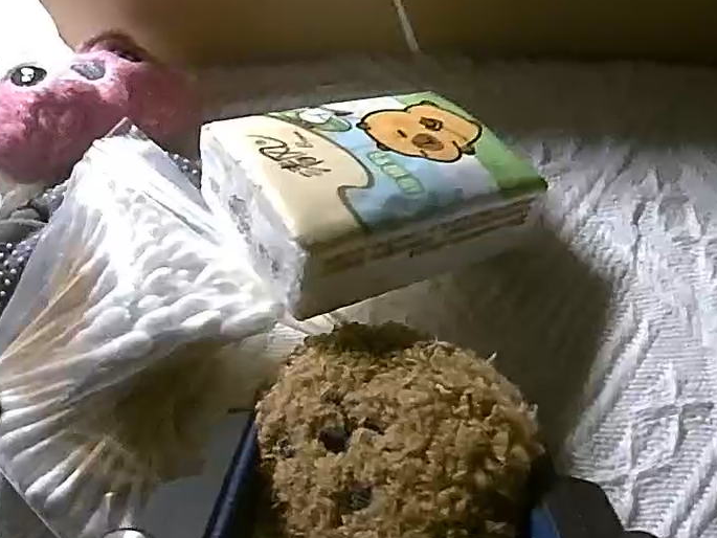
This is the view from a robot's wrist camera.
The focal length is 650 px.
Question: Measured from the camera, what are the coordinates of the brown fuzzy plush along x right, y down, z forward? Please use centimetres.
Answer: [0.3, 2.9, 9.9]

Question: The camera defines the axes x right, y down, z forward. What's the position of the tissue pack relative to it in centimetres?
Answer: [-0.5, -1.0, 11.8]

